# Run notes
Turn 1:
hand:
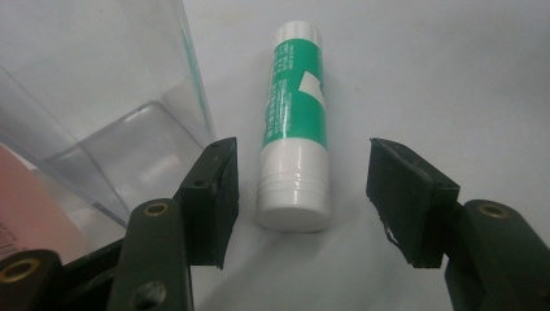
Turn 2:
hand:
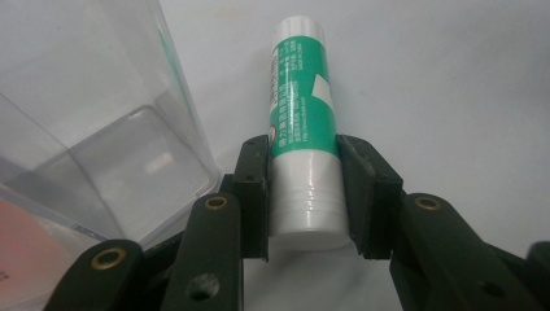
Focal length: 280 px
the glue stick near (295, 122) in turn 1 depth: 4 inches
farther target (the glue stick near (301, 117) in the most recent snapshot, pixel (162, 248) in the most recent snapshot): the glue stick near (301, 117) in the most recent snapshot
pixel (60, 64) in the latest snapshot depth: 6 inches
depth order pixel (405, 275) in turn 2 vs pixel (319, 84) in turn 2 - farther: pixel (319, 84) in turn 2
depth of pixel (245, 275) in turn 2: 4 inches
